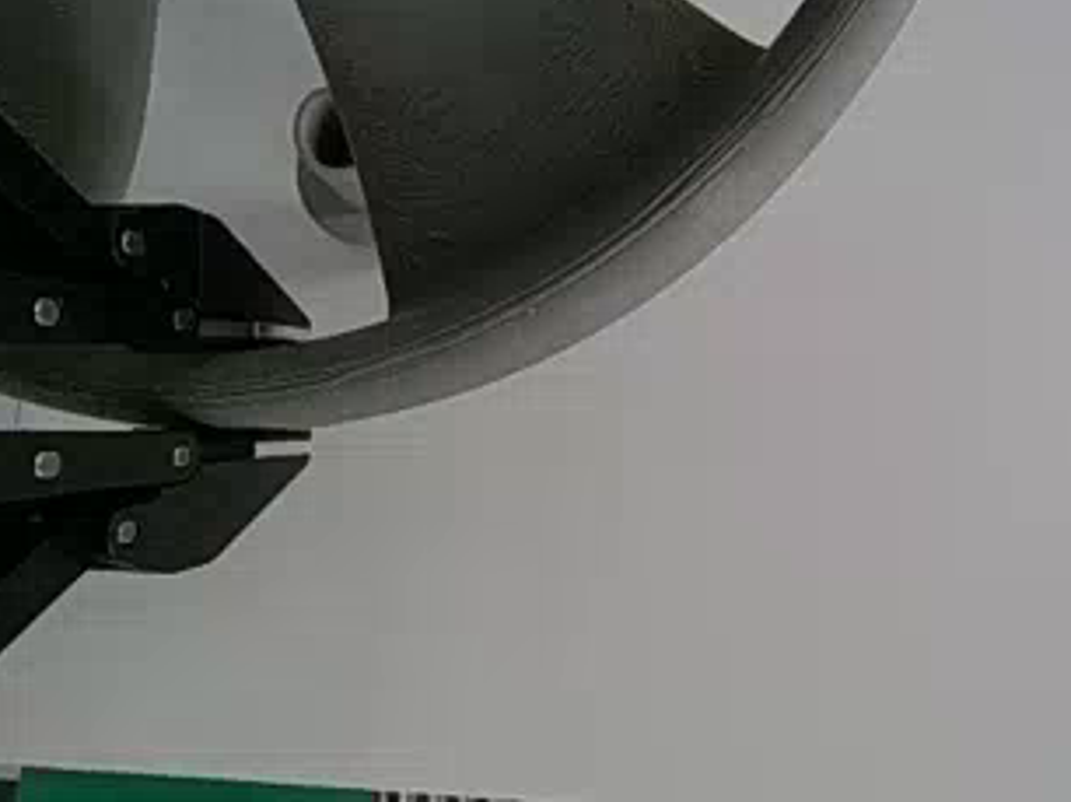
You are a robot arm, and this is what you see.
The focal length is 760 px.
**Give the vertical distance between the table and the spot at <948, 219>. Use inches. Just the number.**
0.0

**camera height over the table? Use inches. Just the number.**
15.4

